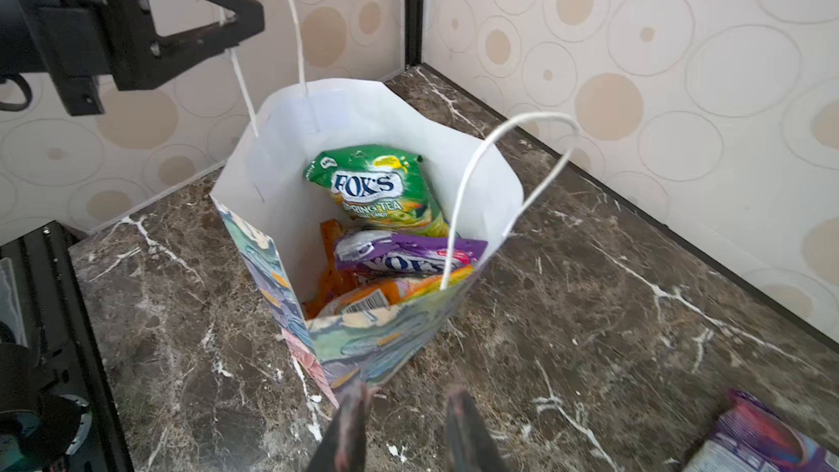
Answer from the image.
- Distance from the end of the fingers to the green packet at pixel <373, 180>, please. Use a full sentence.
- The gap between the jaw tips and the green packet at pixel <373, 180> is about 24.0 cm.
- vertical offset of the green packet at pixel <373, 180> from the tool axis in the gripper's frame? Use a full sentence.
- The TCP, moving up or down in the end effector's frame to center on the green packet at pixel <373, 180>, needs to go 3.2 cm down.
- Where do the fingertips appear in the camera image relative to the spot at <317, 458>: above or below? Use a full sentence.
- In the camera image, the fingertips are above the spot at <317, 458>.
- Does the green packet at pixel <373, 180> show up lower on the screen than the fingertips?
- No.
